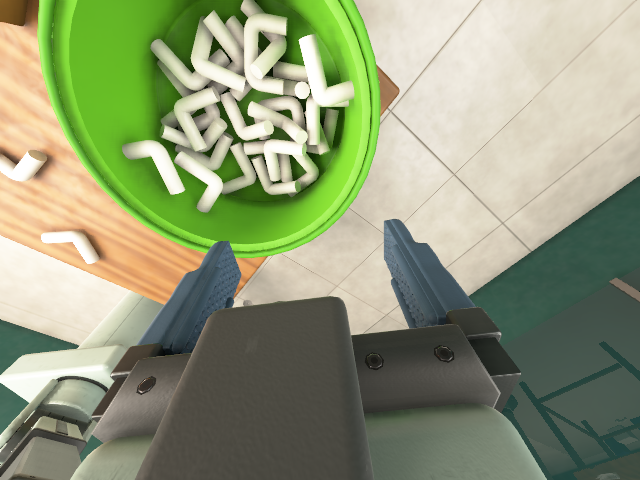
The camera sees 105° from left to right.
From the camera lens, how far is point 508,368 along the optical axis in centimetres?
6.8

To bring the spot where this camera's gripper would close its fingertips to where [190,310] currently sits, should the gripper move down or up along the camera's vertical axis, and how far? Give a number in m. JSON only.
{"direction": "down", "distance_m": 0.024}

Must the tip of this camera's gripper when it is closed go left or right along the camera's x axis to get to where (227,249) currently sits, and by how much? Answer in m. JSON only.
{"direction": "left", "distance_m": 0.049}

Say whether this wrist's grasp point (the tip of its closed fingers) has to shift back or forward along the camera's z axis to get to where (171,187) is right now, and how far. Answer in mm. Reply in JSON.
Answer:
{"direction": "forward", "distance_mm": 282}

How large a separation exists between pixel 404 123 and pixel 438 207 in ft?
1.741

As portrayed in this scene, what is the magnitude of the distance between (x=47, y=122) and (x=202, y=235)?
44.9 centimetres

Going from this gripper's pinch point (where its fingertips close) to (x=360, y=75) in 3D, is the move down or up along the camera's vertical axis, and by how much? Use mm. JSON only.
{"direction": "up", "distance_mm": 221}

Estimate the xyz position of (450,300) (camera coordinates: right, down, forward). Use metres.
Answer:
(0.047, 0.022, 0.089)

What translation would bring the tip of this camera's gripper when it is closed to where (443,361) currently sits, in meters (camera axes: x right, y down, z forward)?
(0.038, 0.024, -0.097)

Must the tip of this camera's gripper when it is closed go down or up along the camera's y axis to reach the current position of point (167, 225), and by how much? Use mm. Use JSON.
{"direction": "up", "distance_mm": 31}

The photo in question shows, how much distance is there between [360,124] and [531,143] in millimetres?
1422

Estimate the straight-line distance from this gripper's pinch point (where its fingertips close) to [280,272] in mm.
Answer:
1542

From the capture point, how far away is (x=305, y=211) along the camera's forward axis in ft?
1.631

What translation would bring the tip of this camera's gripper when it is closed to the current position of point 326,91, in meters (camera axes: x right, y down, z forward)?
(0.017, -0.236, 0.225)

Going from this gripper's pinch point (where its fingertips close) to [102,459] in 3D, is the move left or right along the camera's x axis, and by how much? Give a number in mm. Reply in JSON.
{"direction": "left", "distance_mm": 39}

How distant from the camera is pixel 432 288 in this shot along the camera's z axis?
0.095 m

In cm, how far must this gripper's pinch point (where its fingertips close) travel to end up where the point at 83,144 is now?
40.8

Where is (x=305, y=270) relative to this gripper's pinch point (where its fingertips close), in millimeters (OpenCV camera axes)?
(-90, 199, 1503)

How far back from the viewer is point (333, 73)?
0.492m

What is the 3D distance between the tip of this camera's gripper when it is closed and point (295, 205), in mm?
411
